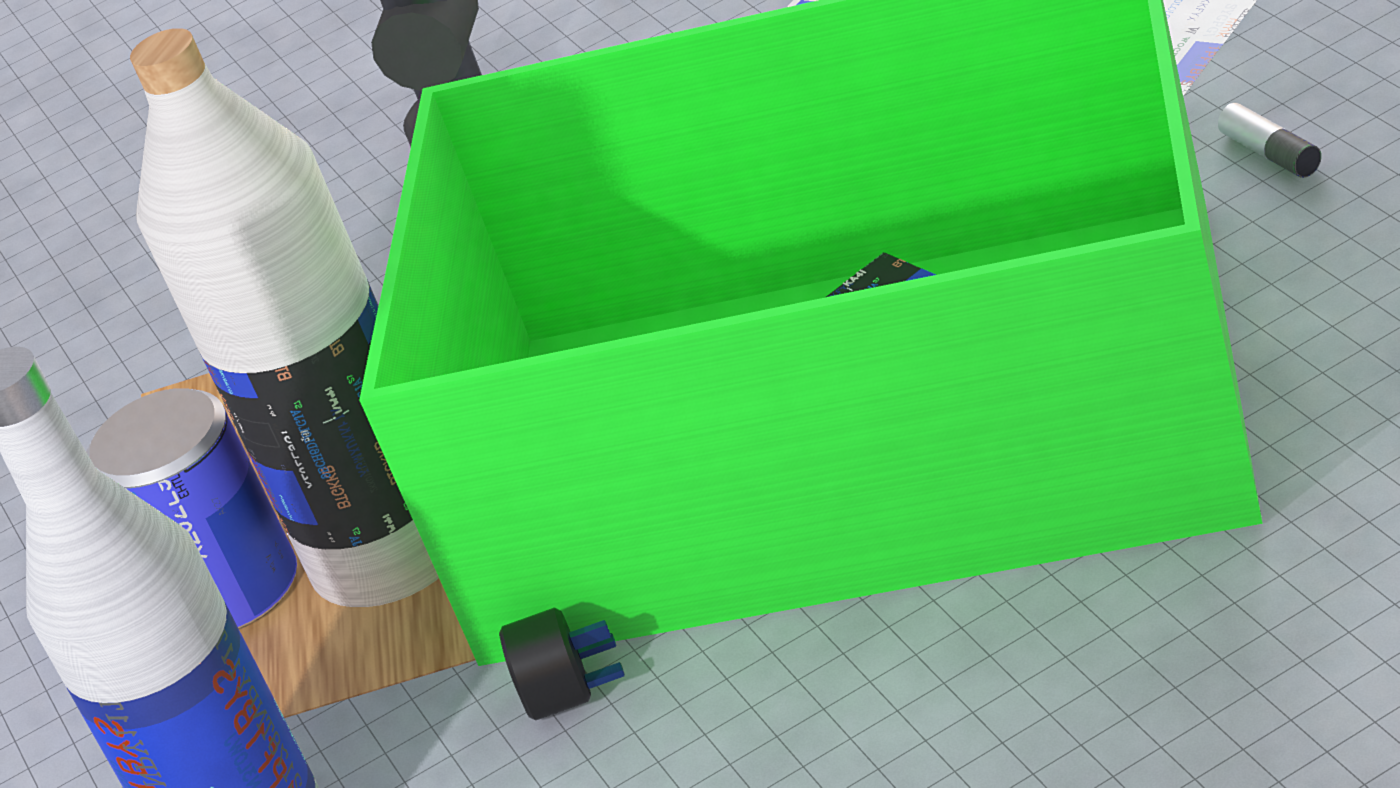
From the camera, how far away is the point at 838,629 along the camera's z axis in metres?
1.360

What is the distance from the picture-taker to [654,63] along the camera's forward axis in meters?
1.491

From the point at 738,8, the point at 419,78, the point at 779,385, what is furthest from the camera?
the point at 738,8

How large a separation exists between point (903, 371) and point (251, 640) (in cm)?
39.1

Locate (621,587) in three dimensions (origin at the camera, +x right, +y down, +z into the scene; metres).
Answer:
(-0.037, 0.091, 1.374)

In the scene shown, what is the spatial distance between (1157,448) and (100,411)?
2.173ft

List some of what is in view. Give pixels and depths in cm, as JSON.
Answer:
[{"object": "bottle", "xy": [275, 319], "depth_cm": 135.8}, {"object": "plug", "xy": [555, 661], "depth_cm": 134.1}]

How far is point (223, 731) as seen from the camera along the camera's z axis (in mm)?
1247

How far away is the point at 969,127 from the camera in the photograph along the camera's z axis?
4.948 feet

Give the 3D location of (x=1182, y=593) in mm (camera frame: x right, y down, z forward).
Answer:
(218, 90, 1316)

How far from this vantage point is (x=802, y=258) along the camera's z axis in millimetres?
1564

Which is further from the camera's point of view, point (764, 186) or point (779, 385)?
point (764, 186)

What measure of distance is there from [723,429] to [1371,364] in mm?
327

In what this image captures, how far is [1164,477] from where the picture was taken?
51.99 inches

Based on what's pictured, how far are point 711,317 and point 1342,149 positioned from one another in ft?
1.140

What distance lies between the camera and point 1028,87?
4.895 ft

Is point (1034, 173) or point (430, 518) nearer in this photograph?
point (430, 518)

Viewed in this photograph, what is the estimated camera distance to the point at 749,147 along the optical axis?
4.989 ft
